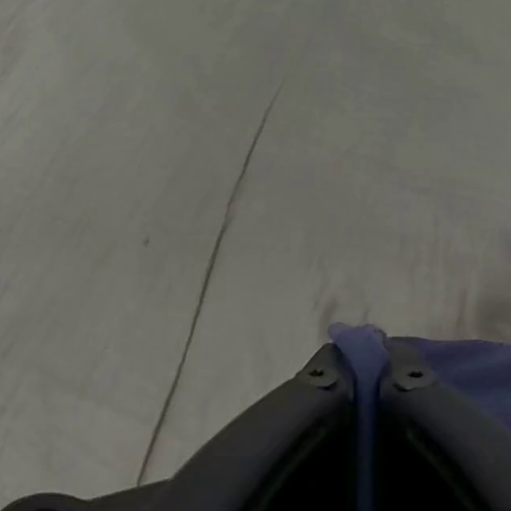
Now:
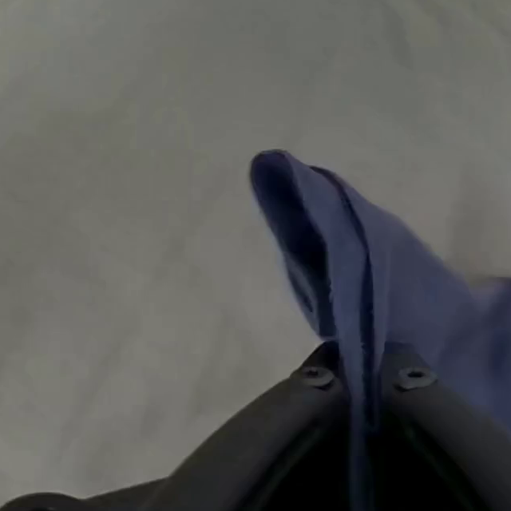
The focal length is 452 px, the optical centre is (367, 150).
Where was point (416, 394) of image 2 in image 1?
on the gripper
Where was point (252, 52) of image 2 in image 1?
[68, 409]
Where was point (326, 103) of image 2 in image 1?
hidden
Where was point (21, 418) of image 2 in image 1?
out of view
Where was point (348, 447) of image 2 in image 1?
on the gripper
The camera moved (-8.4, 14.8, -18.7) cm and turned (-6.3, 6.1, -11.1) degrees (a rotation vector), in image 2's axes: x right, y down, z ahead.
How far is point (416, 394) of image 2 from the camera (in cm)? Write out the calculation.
Match in image 1: it moves with the camera, so can't triangulate
Estimated depth ≈ 8.2 cm
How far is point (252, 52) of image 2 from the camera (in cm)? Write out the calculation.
Match in image 1: (68, 409)
Lens distortion: too large to triangulate
Estimated depth ≈ 33.6 cm
